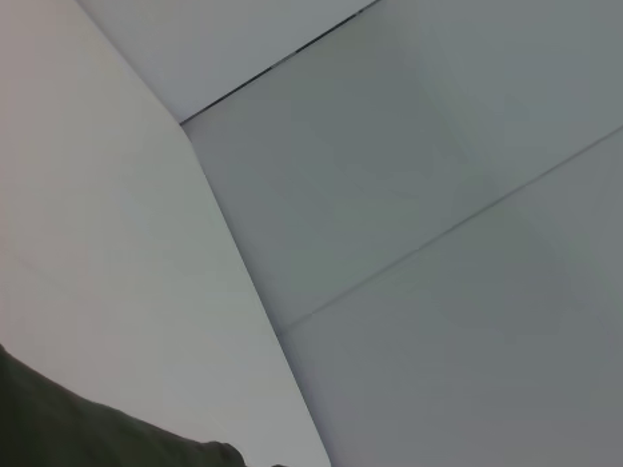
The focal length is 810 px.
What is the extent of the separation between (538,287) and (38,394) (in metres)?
0.714

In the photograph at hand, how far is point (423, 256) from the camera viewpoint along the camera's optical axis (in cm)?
102.2

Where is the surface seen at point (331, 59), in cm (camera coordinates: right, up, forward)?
(3.0, 25.8, 120.1)

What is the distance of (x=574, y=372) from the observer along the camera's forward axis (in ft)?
2.926

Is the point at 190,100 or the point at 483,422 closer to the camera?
the point at 483,422

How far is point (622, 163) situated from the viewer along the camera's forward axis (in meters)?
0.988

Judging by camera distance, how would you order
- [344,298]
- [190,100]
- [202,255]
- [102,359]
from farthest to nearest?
1. [190,100]
2. [344,298]
3. [202,255]
4. [102,359]

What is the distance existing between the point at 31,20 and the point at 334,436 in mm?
555

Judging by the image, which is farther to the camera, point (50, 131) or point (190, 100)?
point (190, 100)

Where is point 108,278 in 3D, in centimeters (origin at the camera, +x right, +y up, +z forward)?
(-14.3, -3.2, 57.7)

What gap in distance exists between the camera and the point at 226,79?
1.212 metres

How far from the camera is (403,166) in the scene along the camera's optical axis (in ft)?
3.577

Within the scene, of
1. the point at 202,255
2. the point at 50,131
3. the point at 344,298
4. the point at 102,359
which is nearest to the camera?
the point at 102,359

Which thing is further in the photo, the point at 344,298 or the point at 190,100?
the point at 190,100

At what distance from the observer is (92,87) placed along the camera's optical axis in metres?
0.857

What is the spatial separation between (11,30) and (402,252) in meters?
0.536

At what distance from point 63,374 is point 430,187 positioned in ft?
2.322

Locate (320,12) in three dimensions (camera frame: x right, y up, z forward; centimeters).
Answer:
(1.4, 32.2, 118.7)

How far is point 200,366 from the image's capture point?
0.659 meters

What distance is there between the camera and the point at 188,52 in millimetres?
1149

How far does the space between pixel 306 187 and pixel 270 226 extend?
7.4 centimetres

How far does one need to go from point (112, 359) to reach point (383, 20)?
2.730ft

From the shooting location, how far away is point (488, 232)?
100.6 centimetres
